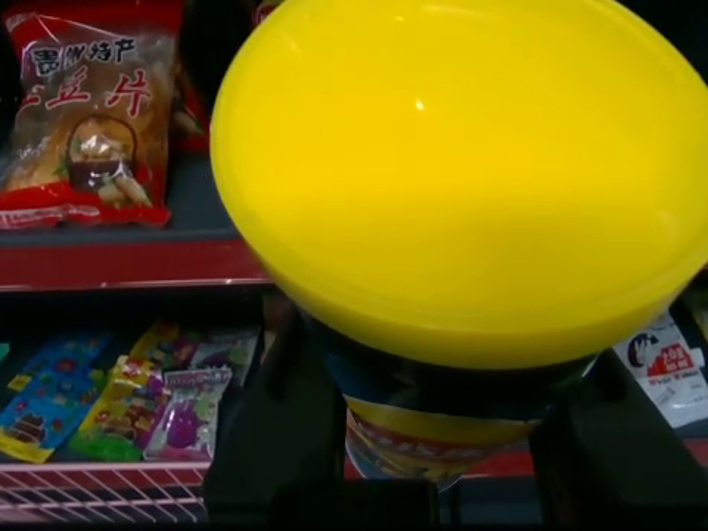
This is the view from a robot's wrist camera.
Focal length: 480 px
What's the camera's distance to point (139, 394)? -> 790 millimetres
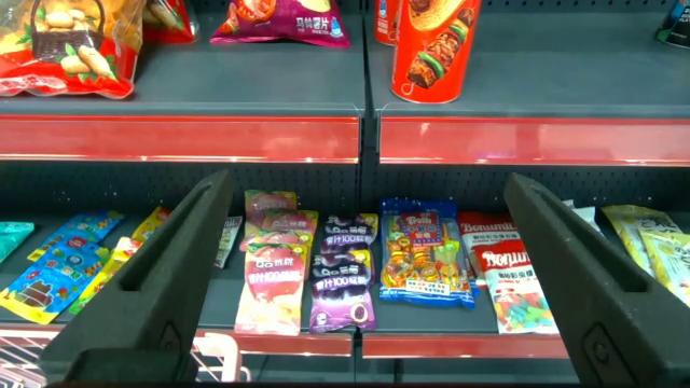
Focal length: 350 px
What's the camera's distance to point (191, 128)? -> 303 millimetres
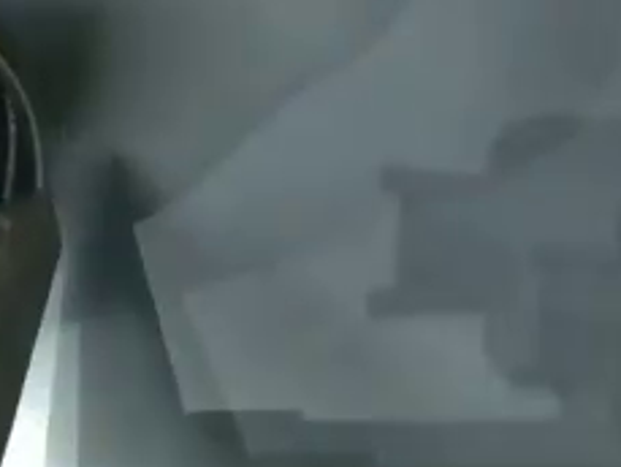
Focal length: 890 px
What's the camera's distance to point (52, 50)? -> 162 millimetres
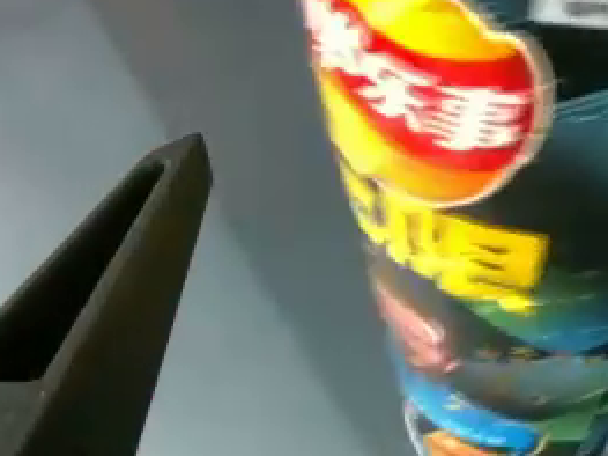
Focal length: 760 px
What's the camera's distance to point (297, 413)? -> 246 millimetres
